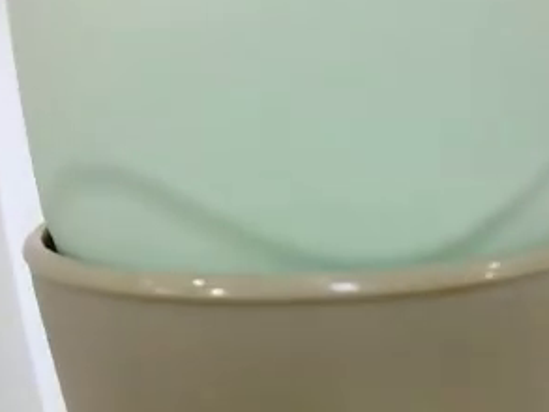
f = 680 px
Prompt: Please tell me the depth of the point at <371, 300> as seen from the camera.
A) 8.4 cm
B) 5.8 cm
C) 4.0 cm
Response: B

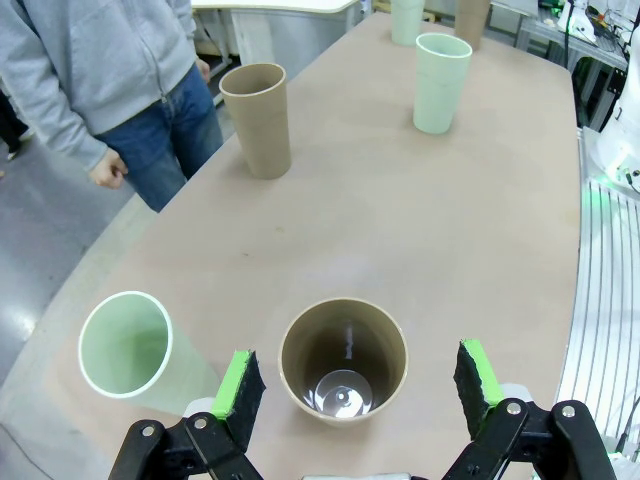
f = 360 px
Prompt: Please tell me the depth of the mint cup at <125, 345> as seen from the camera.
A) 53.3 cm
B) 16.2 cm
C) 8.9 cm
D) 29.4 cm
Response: D

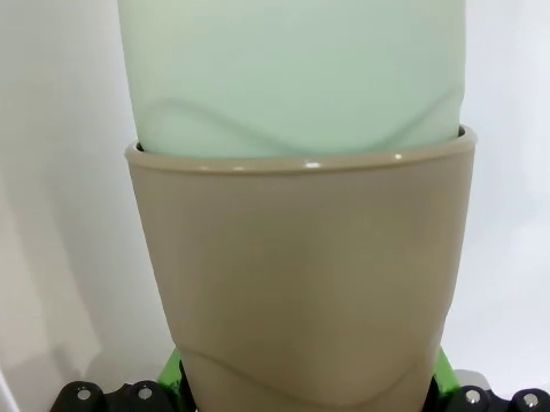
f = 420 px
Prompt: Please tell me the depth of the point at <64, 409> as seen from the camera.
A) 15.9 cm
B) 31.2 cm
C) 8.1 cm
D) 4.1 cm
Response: C

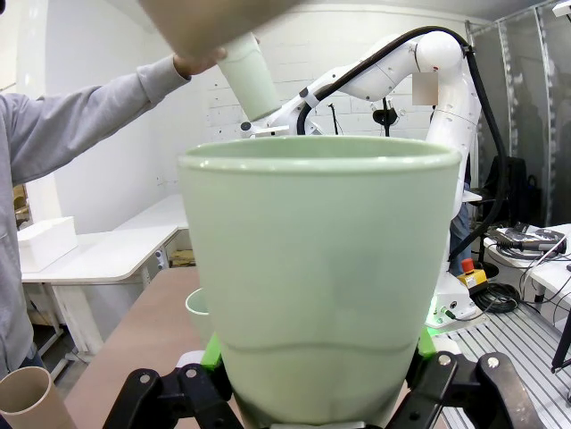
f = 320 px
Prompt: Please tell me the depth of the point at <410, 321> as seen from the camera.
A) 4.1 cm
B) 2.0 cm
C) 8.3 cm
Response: C

